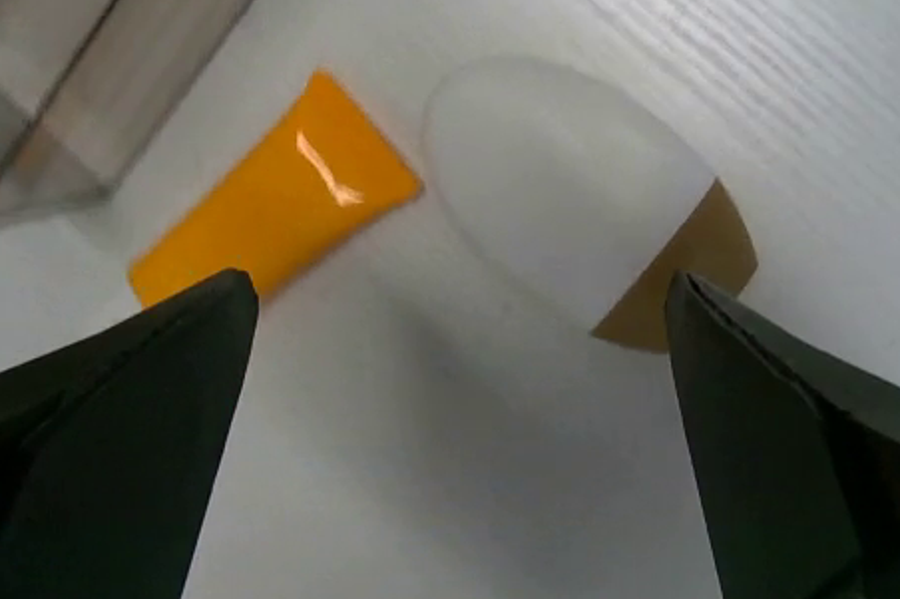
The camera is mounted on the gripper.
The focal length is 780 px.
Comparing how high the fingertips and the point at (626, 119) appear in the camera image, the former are lower.
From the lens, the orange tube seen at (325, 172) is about 22.8 centimeters away.
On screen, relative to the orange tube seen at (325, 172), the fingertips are lower.
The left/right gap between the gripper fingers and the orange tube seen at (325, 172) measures 4.3 centimeters left.
